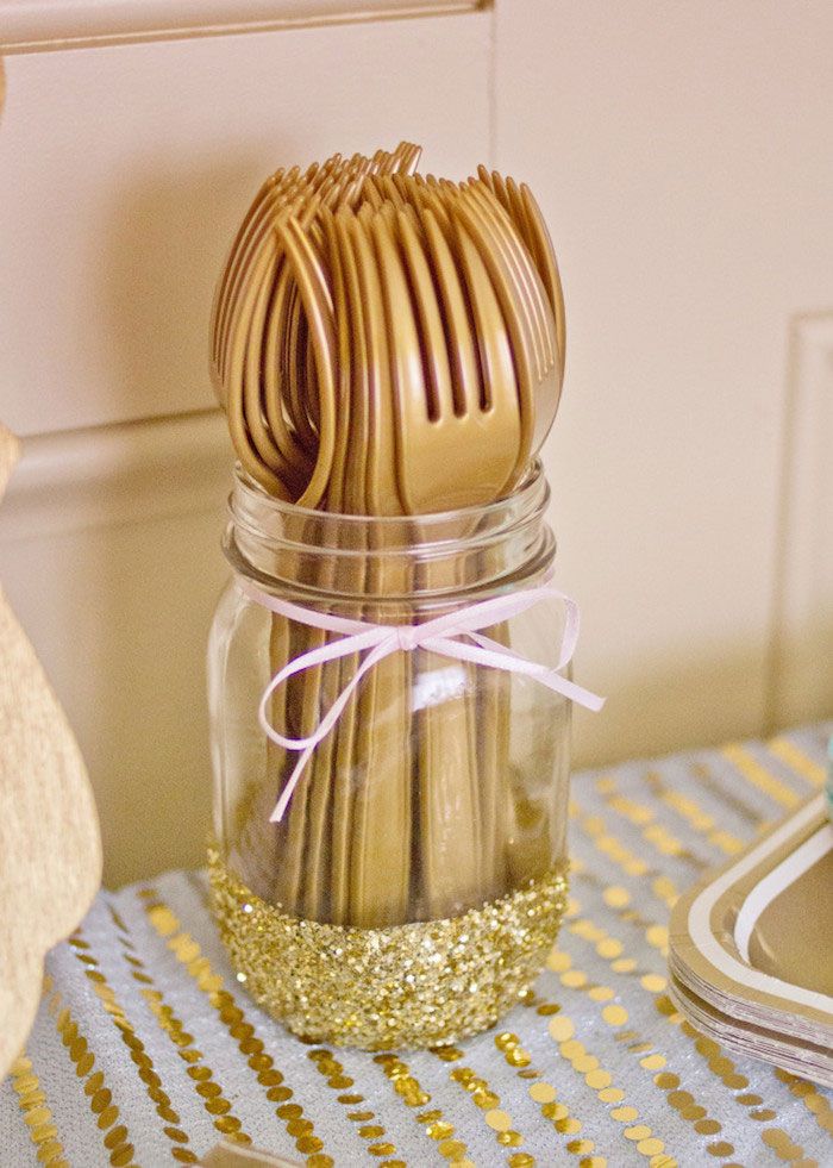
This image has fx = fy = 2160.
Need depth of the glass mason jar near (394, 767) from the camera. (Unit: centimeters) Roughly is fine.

48 centimeters

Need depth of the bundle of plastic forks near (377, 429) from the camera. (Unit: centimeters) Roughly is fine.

44 centimeters

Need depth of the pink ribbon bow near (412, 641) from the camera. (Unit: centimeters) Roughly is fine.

47 centimeters

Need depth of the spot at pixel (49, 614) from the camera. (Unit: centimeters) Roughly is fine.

56 centimeters

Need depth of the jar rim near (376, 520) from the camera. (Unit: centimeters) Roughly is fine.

46 centimeters

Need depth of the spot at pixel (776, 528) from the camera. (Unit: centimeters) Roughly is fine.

65 centimeters

